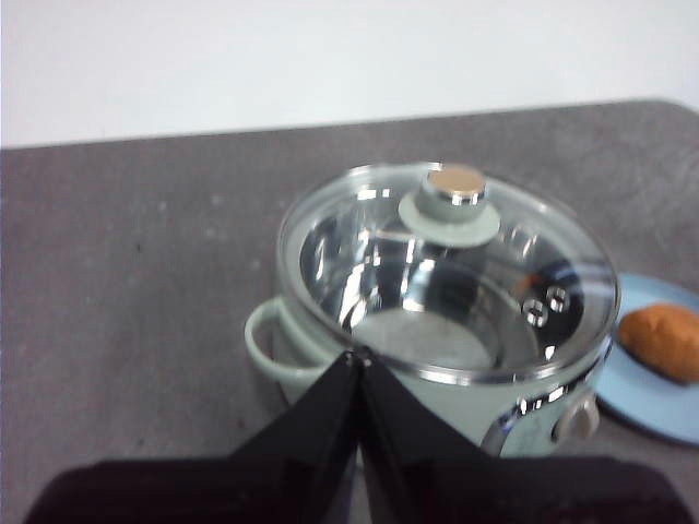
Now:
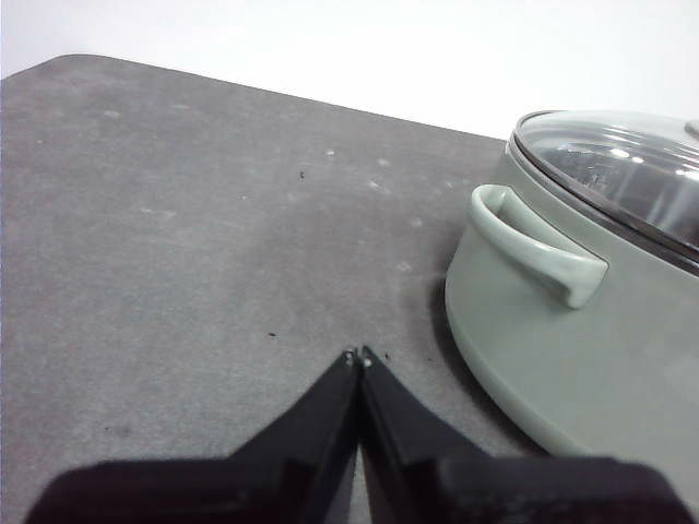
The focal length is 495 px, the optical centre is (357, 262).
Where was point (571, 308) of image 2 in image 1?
hidden
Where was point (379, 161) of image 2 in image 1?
[212, 199]
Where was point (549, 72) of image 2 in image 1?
[351, 53]
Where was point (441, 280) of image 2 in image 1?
hidden
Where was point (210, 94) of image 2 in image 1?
[26, 172]
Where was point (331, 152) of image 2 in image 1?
[163, 205]
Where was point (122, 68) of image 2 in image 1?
out of view
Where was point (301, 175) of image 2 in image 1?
[138, 247]
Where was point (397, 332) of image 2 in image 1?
[246, 396]
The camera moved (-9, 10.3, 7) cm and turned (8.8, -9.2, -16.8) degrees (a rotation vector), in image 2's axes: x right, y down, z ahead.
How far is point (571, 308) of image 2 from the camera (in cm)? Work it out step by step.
In image 1: hidden, so can't triangulate
Depth ≈ 22.2 cm
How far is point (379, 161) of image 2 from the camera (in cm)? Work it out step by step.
In image 1: (212, 199)
Lens distortion: small
Without the rotation = (212, 199) rotated by (-8.8, 9.2, 16.8) degrees = (308, 249)
Shift in y = 249 - 161 = 88 px
Pixels from centre = 249 - 262 = -13 px
Depth = (focal length * move down - pixels from centre * move ahead) / shift = (495 * 10.3 - (-13) * 7) / 88 = (5098.5 - (-91)) / 88 = 5189.5 / 88 = 59.0 cm
